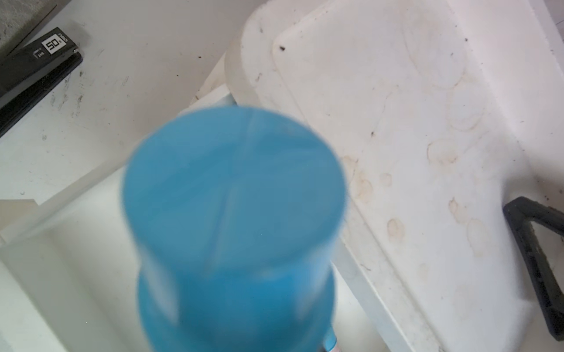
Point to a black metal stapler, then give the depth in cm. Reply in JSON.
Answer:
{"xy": [0, 99], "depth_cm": 22.6}

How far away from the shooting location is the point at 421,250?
184mm

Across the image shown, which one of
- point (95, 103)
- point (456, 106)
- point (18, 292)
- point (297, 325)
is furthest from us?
point (95, 103)

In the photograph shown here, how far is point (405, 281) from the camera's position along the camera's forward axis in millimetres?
174

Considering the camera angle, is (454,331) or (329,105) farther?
(454,331)

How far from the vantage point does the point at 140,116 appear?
328mm

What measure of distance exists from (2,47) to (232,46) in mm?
271

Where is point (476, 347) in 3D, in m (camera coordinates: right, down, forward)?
(0.115, 0.097, 0.199)

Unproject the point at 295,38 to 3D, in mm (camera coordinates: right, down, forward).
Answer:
(6, -68, 154)

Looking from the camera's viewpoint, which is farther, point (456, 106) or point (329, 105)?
point (456, 106)

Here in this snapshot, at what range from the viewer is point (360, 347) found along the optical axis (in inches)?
9.92

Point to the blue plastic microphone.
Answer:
(235, 225)

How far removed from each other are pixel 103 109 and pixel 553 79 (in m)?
0.389

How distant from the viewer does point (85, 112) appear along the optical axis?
0.979 feet

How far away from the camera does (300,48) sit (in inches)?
6.10

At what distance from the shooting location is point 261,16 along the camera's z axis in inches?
5.13

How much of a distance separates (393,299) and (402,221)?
1.64 inches

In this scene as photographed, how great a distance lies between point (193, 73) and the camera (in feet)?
1.203

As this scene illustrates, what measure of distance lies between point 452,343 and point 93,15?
43.2 cm
